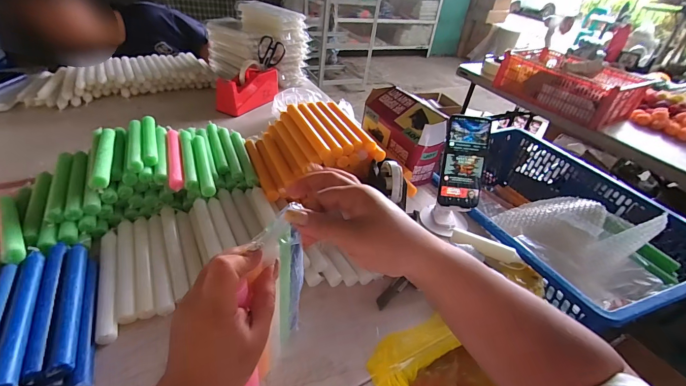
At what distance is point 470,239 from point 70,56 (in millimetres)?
1293

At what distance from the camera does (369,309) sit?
499mm

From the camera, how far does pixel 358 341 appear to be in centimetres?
45.7

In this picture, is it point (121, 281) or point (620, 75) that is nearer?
point (121, 281)

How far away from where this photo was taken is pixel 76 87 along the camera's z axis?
3.033 ft

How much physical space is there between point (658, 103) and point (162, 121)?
5.926 ft

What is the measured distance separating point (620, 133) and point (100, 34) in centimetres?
200.3

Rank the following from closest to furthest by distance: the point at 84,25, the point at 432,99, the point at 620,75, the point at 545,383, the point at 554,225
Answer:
the point at 545,383
the point at 554,225
the point at 84,25
the point at 620,75
the point at 432,99

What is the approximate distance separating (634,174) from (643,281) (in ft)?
6.165

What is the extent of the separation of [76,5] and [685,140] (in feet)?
7.006

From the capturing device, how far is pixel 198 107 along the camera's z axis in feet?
3.291

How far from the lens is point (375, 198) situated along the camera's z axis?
264mm

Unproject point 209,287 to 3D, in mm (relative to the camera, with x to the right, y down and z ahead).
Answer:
(-94, 66, 236)

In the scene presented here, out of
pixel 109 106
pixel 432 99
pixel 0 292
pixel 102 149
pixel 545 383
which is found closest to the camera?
pixel 545 383

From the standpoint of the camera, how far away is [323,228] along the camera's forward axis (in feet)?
0.863

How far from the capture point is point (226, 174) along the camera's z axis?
2.156ft

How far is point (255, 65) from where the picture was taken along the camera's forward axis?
103.1 centimetres

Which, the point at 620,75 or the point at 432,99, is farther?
the point at 432,99

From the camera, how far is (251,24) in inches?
46.20

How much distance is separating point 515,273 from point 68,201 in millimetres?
746

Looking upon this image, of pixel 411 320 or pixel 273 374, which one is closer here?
pixel 273 374

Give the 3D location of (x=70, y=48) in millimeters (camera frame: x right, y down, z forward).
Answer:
(-862, -458, 1052)

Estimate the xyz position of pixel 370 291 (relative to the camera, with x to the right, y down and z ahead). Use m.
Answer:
(0.042, 0.152, 0.518)
